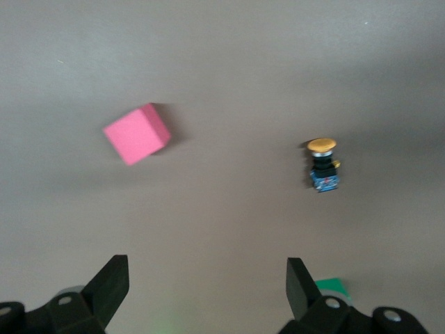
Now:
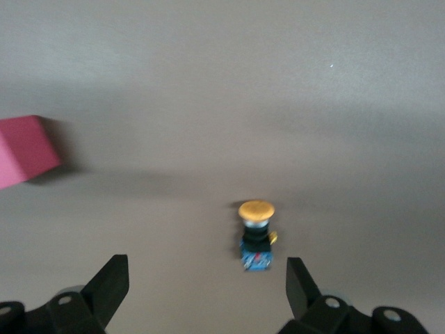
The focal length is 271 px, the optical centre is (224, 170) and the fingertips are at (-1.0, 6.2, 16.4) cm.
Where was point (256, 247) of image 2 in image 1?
[324, 173]
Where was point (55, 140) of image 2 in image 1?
[166, 119]
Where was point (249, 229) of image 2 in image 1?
[318, 158]
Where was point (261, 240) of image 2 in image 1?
[328, 166]
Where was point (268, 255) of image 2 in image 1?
[335, 178]
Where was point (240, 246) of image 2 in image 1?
[311, 176]
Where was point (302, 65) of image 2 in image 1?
[343, 27]
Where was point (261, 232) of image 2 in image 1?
[328, 159]
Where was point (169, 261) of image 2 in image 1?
[257, 198]
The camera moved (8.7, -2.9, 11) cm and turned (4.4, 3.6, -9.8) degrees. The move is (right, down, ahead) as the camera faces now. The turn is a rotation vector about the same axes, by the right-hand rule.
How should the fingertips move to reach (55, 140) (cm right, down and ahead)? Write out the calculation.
In image 1: (166, 119)
Lens distortion: small
With the camera's turn undone = (166, 119) rotated by (-4.4, -3.6, 9.8) degrees = (157, 129)
Disparity in x = 157 − 55 = 102 px
Pixels from centre = 157 − 224 = -67 px
Depth = (focal length × move right − pixels from centre × move ahead) ÷ disparity = (271 × 8.7 − (-67) × 11) ÷ 102 = (2357.7 − (-737)) ÷ 102 = 3094.7 ÷ 102 = 30.3 cm
Right of the camera ≈ -19.2 cm
Down from the camera ≈ -3.4 cm
From the fingertips = (right, down, depth) − fingertips = (-19.2, -3.4, 30.3) − (-1.0, 6.2, 16.4) = (-18.2, -9.6, 13.9) cm
Would the fingertips close on that exact spot? no
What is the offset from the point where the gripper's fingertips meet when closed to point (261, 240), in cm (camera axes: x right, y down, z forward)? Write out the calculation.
In image 1: (328, 166)
Lens distortion: small
With the camera's turn undone = (328, 166) rotated by (-4.4, -3.6, 9.8) degrees = (307, 203)
Disparity in x = 307 − 261 = 46 px
Pixels from centre = 307 − 224 = 83 px
Depth = (focal length × move right − pixels from centre × move ahead) ÷ disparity = (271 × 8.7 − 83 × 11) ÷ 46 = (2357.7 − 913) ÷ 46 = 1444.7 ÷ 46 = 31.4 cm
Right of the camera = (x − centre x) × depth ÷ focal length = (261 − 224) × 31.4 ÷ 271 = 4.3 cm
Down from the camera = (y − centre y) × depth ÷ focal length = (240 − 170) × 31.4 ÷ 271 = 8.1 cm
From the fingertips = (right, down, depth) − fingertips = (4.3, 8.1, 31.4) − (-1.0, 6.2, 16.4) = (5.3, 1.9, 15.0) cm
Would the fingertips close on that exact spot? no
